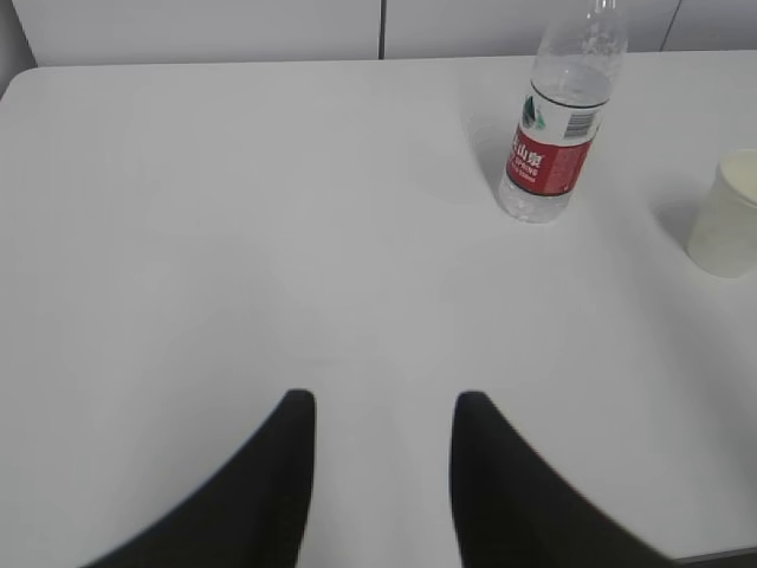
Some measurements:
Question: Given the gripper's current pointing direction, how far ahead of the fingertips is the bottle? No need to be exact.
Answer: 0.35m

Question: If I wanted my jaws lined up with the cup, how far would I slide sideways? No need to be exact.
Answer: 0.26m to the right

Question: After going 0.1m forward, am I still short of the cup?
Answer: Yes

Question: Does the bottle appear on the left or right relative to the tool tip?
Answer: Right

